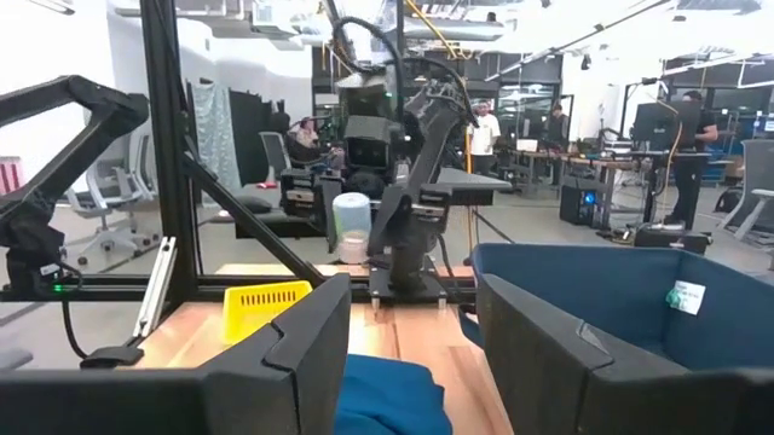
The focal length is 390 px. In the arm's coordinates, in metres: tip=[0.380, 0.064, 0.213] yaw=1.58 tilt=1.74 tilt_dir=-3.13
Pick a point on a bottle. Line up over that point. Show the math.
Bottle: at (351, 226)
Spot straight below the gripper: below the picture
Gap right in the picture ≈ -0.041 m
Gap up in the picture ≈ 0.265 m
Picture right, in the arm's axes = (cos(yaw), sin(yaw)) = (cos(1.58), sin(1.58)) = (-0.009, 1.000)
Picture up, in the arm's axes = (-sin(yaw), cos(yaw)) = (-1.000, -0.009)
Move = gap right · picture right + gap up · picture up = -0.041 · (-0.009, 1.000) + 0.265 · (-1.000, -0.009) = (-0.265, -0.043) m
Goal = tip + move = (0.380, 0.064) + (-0.265, -0.043) = (0.115, 0.021) m
Length of the move = √((-0.265)² + (-0.043)²) = 0.268 m
Lined up to begin with (within 0.02 m)? 0.268 ≥ 0.02, so no
